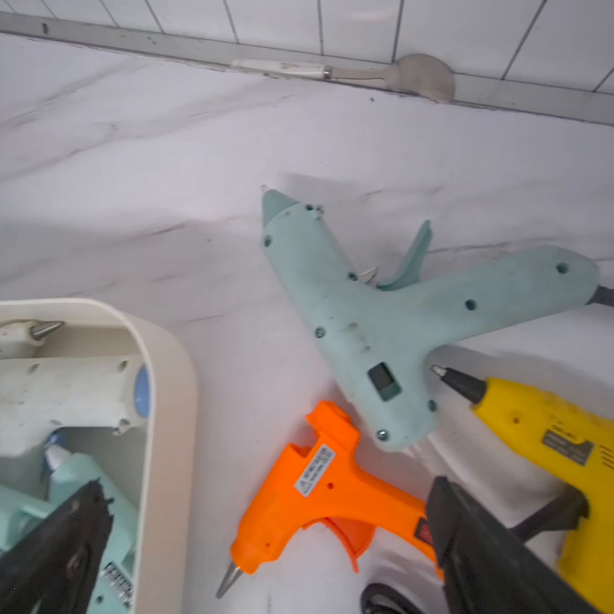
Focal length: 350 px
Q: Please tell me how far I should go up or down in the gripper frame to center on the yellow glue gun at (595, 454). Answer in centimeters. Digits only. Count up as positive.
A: -5.0
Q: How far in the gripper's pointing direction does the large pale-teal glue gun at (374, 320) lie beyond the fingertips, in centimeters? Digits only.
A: 10.5
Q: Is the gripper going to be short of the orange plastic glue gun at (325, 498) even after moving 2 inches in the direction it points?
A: Yes.
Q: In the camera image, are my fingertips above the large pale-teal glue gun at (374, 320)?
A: No.
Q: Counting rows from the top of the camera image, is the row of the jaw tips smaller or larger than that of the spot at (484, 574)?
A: Smaller.
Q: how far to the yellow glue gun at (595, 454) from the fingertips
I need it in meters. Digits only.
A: 0.175
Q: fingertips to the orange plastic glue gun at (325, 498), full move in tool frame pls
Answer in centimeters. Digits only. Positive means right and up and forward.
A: 2.8, -9.1, 6.7
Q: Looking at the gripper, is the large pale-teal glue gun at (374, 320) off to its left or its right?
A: right
